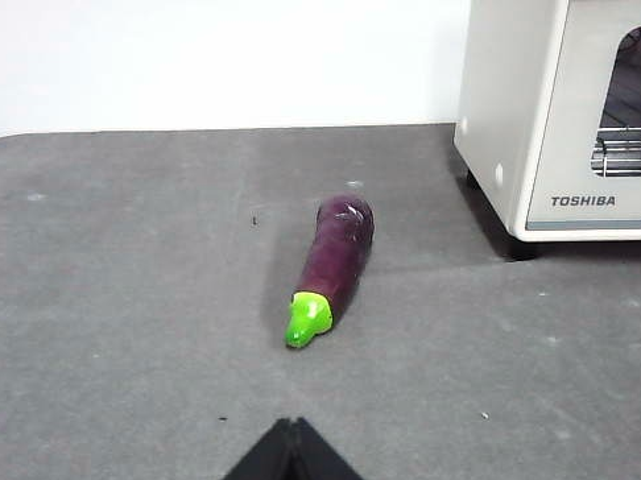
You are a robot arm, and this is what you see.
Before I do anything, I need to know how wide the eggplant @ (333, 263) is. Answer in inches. Close to 1.5 in.
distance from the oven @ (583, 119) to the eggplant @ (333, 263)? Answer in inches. I'd say 6.8 in.
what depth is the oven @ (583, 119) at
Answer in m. 0.364 m or so.
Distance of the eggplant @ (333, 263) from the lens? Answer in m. It's 0.385 m away.
